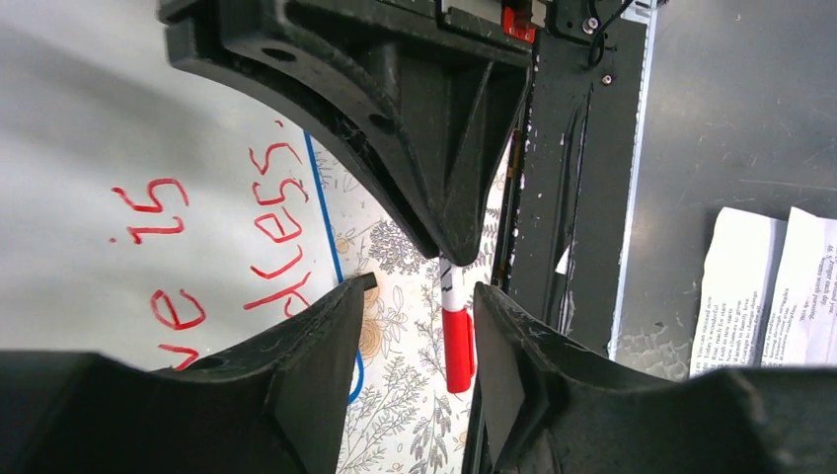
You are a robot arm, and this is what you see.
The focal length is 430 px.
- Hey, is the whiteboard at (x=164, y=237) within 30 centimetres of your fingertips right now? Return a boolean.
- true
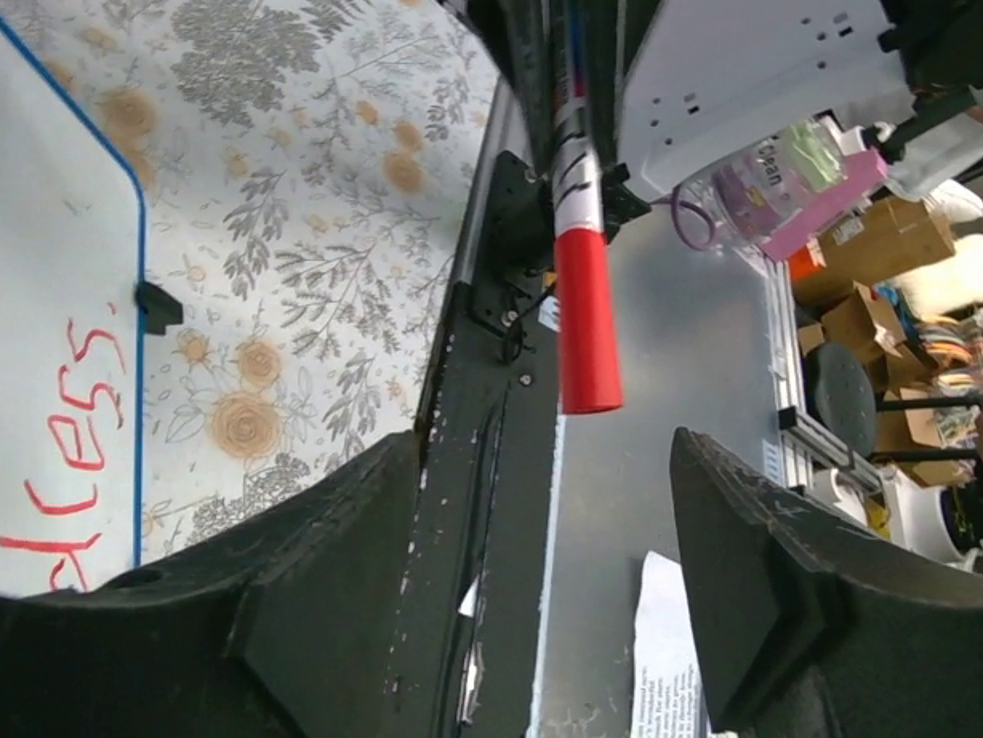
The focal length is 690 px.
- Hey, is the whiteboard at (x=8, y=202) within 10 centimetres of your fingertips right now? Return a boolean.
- false
